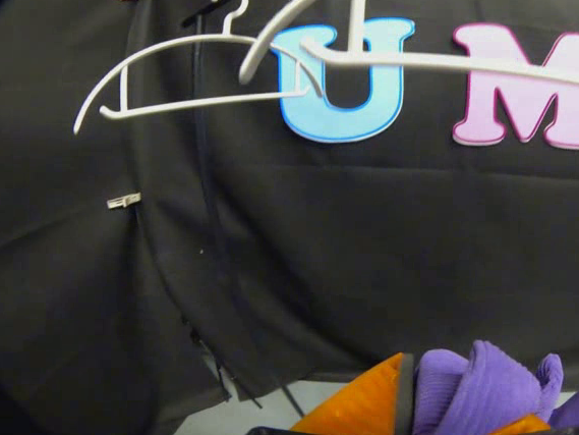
What distance is there between the point at (497, 234) and the point at (183, 285) (centimetres)?
97.4 centimeters

Okay, the point at (183, 285) versus the point at (302, 289): which one's closer to the camera?
The point at (302, 289)

depth from camera for the point at (298, 370)
Use centimetres.
105.7 centimeters

I'd like the distance from the camera to the point at (315, 394). Use centimetres.
106.3 centimeters

